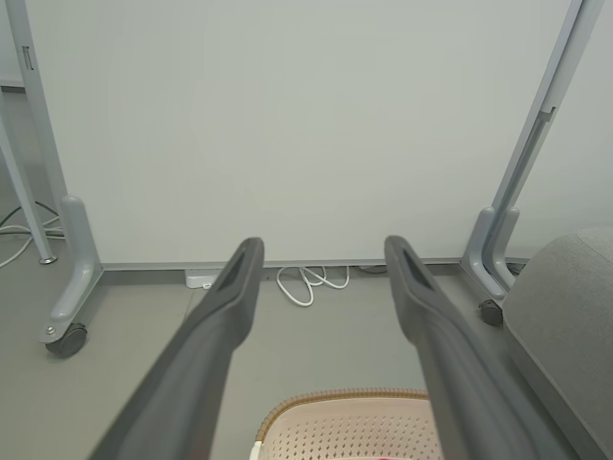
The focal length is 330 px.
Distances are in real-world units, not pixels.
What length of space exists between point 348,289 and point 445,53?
1.919ft

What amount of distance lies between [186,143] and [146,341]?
0.40 meters

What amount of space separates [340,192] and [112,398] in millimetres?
576

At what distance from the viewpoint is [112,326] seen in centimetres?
70.2

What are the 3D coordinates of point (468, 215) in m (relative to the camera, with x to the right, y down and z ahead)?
(0.425, -0.037, 0.810)

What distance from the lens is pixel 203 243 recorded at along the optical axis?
2.487 feet

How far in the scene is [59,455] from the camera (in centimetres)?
49.5

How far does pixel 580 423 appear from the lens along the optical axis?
447mm

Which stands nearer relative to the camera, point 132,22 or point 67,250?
point 132,22

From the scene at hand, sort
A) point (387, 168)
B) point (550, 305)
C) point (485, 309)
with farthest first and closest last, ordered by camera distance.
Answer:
point (485, 309) → point (387, 168) → point (550, 305)

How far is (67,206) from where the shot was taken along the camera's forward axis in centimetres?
66.7

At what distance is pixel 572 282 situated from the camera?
0.48 m

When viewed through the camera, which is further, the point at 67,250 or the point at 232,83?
the point at 67,250

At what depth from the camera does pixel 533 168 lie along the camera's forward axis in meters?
0.76

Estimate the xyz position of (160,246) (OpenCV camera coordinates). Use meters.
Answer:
(-0.324, 0.038, 0.749)

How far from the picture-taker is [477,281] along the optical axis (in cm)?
83.7

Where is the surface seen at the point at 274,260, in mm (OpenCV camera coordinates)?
(-76, 74, 804)

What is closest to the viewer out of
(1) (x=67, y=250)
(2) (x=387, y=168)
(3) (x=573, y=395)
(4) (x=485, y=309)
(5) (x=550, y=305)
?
(3) (x=573, y=395)

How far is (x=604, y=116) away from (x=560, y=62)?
0.20 meters

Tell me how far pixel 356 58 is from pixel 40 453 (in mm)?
822

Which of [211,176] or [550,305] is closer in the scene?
[550,305]

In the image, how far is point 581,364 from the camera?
17.82 inches

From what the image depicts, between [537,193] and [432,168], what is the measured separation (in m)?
0.34
